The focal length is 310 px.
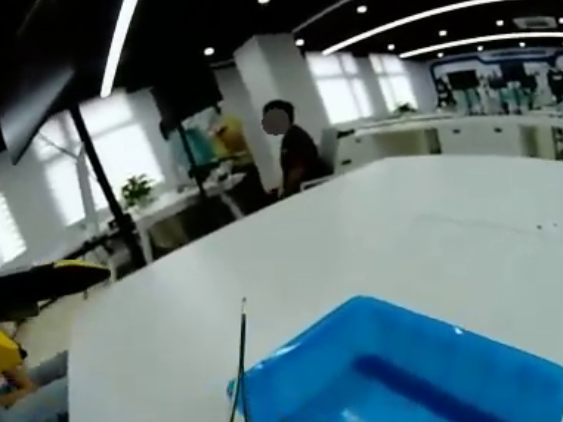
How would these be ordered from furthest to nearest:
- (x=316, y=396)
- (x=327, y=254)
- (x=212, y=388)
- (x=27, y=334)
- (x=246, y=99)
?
(x=246, y=99) > (x=27, y=334) > (x=327, y=254) > (x=212, y=388) > (x=316, y=396)

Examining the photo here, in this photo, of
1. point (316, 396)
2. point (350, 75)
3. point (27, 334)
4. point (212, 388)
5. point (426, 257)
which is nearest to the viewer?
point (316, 396)

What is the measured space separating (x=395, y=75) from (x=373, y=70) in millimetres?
646

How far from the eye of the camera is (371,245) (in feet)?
1.425

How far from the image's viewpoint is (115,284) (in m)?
0.625

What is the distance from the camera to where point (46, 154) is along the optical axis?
3227mm

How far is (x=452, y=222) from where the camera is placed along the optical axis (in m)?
0.437

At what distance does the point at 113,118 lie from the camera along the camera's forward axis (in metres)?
3.753

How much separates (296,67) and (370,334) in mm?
4306

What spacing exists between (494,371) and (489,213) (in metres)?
0.383

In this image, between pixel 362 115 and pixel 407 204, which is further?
pixel 362 115

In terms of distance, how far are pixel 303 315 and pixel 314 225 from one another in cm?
30.4

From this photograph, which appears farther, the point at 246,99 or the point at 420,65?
the point at 420,65

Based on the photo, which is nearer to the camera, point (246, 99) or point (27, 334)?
point (27, 334)

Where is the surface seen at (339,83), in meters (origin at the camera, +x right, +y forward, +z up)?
(1.092, 5.316, 2.363)

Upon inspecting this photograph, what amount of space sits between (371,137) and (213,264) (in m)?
2.788

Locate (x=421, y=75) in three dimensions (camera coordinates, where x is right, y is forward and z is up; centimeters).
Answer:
(333.8, 637.3, 333.1)

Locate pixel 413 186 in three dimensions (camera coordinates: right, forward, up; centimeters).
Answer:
(30.7, 68.8, 6.9)

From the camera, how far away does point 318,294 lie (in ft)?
1.133

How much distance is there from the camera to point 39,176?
316.7cm

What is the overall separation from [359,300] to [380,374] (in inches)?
2.25

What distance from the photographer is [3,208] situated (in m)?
2.858

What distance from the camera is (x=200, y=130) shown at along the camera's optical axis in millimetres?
1756
